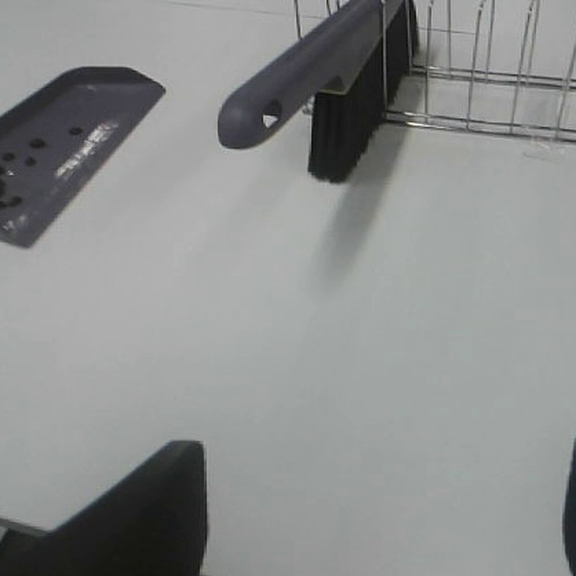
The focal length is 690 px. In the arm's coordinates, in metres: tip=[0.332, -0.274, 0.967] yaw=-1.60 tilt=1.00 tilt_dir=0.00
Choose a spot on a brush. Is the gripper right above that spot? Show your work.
Brush: pixel (328, 69)
Going straight down, the gripper lands: below the image
Gap right in the image ≈ -0.033 m
Gap up in the image ≈ 0.310 m
Image right, in the arm's axes = (cos(yaw), sin(yaw)) = (cos(-1.60), sin(-1.60)) = (-0.029, -1.000)
Image up, in the arm's axes = (-sin(yaw), cos(yaw)) = (1.000, -0.029)
Move = gap right · image right + gap up · image up = -0.033 · (-0.029, -1.000) + 0.310 · (1.000, -0.029) = (0.311, 0.024) m
Goal = tip + move = (0.332, -0.274) + (0.311, 0.024) = (0.643, -0.250) m
Distance to move = √(0.311² + 0.024²) = 0.312 m
Lined up (within 0.02 m)? 0.312 ≥ 0.02, so no
